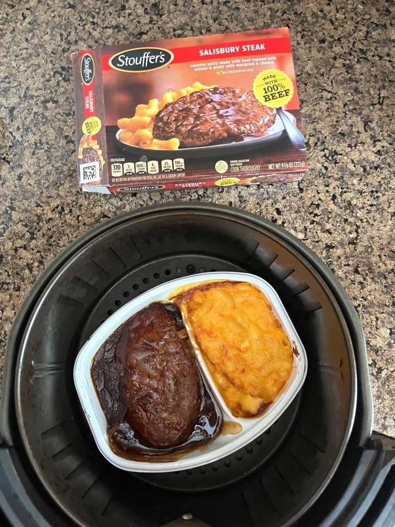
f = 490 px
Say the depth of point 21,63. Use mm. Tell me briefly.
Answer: Depth: 470 mm.
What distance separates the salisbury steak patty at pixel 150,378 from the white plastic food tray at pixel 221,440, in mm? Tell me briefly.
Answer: Around 72 mm, point to point.
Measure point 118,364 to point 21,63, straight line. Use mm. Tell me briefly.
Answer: I get 300 mm.
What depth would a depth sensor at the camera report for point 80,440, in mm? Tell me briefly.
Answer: It's about 382 mm away.
